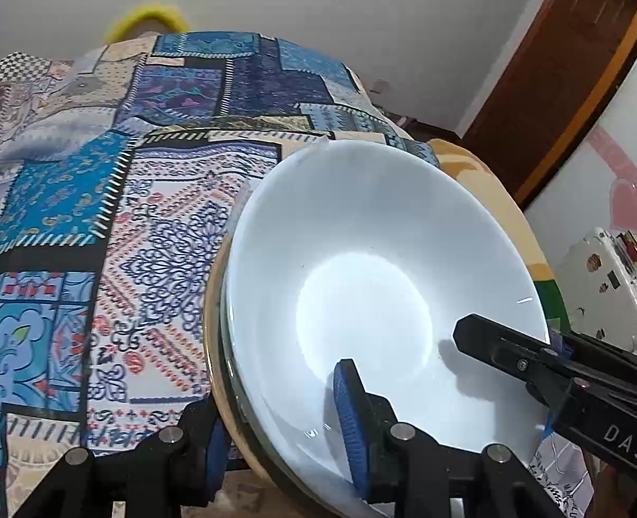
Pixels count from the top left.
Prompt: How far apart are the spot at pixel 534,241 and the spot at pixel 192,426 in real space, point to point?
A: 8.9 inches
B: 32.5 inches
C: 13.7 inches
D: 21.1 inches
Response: D

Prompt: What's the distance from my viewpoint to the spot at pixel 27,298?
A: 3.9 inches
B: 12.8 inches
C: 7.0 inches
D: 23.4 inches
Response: C

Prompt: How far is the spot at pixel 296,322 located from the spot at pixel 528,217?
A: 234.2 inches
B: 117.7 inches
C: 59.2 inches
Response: C

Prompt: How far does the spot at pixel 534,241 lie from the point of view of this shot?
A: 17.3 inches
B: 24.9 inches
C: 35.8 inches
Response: A

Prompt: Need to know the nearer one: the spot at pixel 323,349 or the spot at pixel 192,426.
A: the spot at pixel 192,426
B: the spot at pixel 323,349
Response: A

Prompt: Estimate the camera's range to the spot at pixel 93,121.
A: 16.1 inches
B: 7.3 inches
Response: A

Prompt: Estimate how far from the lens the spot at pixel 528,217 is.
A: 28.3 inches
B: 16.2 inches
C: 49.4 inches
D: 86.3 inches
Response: C

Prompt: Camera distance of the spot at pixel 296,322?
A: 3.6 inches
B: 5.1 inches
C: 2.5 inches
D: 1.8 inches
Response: B

